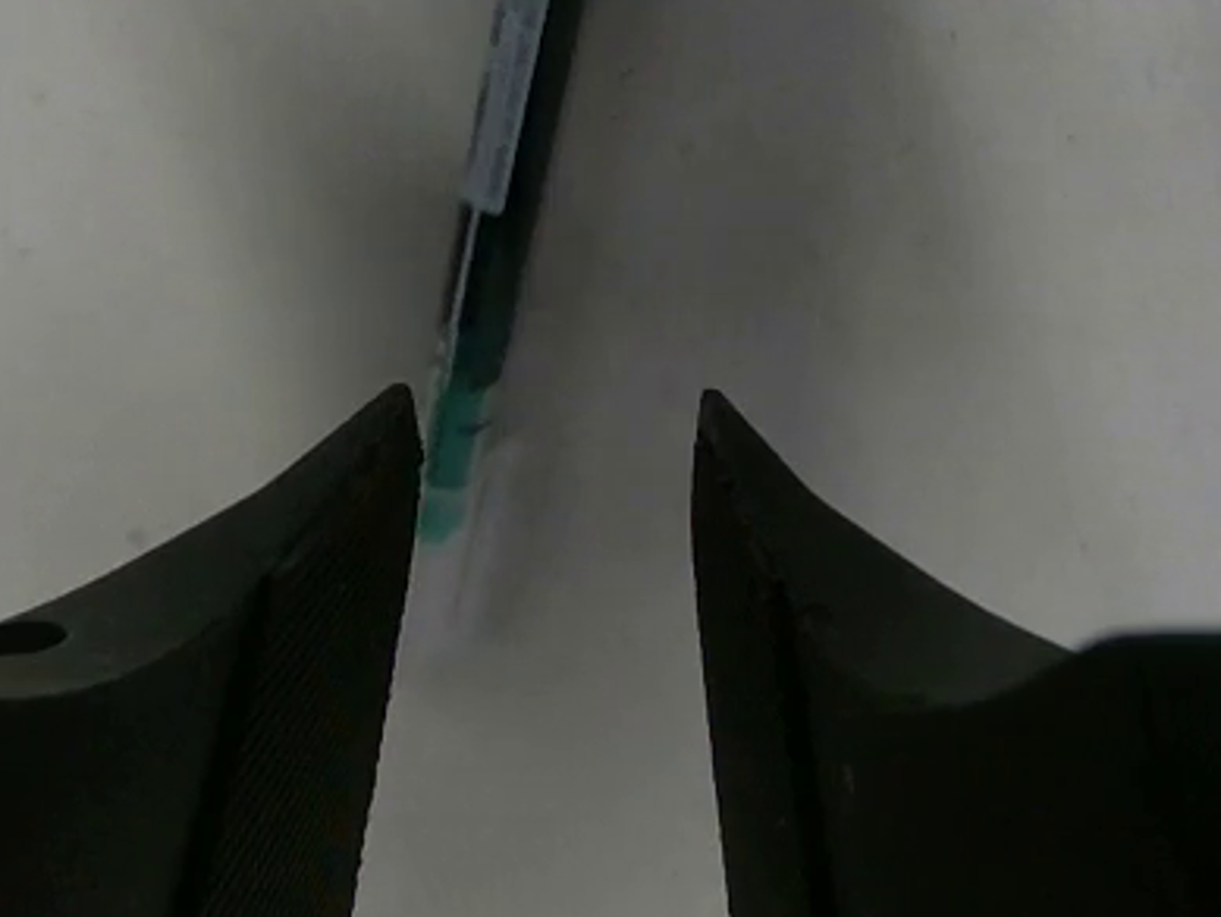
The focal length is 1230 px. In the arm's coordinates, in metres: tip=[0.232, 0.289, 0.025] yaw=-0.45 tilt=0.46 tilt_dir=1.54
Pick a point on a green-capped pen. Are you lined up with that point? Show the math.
Green-capped pen: pixel (525, 73)
Spot straight below the gripper: (576, 357)
Error right in the image ≈ -0.005 m
Error up in the image ≈ 0.040 m
Image right, in the arm's axes = (cos(yaw), sin(yaw)) = (cos(-0.45), sin(-0.45)) = (0.900, -0.435)
Image up, in the arm's axes = (-sin(yaw), cos(yaw)) = (0.435, 0.900)
Move = error right × image right + error up × image up = -0.005 × (0.900, -0.435) + 0.040 × (0.435, 0.900) = (0.013, 0.038) m
Target = tip + move = (0.232, 0.289) + (0.013, 0.038) = (0.245, 0.327) m
Length of the move = √(0.013² + 0.038²) = 0.040 m
Lined up (within 0.02 m)? 0.040 ≥ 0.02, so no
